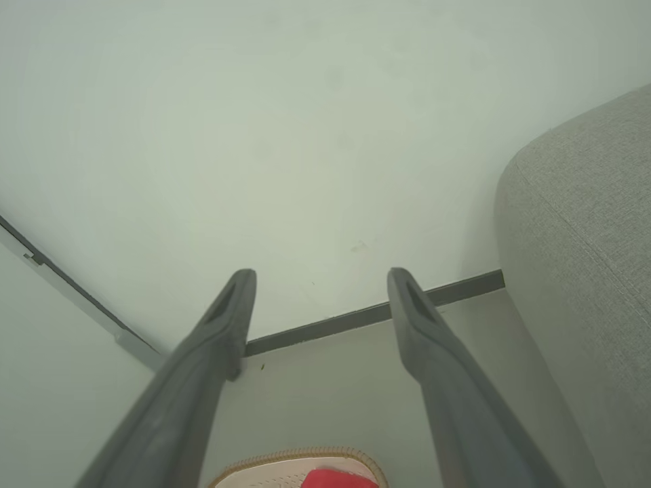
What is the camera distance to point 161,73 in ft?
1.66

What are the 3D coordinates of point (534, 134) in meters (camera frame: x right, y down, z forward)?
(0.306, -0.161, 0.483)

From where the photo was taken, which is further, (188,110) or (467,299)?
(467,299)

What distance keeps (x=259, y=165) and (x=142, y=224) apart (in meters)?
0.29

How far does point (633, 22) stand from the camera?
38.8 cm

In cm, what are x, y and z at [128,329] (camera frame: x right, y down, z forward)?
(-52.3, 22.5, 87.1)

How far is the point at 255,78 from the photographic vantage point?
495 millimetres

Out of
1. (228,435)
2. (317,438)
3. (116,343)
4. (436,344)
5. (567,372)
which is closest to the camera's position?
(436,344)

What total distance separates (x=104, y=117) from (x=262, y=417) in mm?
650

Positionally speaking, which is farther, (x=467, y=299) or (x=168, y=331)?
(x=168, y=331)

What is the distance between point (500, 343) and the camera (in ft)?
1.90

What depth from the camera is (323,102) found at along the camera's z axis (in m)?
0.50

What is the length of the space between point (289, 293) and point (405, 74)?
479 millimetres

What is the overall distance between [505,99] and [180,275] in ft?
2.29

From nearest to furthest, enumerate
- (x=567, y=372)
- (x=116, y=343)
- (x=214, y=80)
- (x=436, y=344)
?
(x=436, y=344), (x=567, y=372), (x=214, y=80), (x=116, y=343)

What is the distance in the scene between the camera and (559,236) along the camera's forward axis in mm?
298

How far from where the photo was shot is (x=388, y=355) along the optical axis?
676mm

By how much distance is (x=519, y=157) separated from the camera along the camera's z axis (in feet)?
1.36

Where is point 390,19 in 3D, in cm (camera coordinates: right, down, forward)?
(8.2, -28.3, 43.1)

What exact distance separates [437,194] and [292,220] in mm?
262

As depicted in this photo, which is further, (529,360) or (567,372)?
(529,360)

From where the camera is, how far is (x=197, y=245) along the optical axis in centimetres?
69.2

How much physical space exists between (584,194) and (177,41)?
1.745 ft
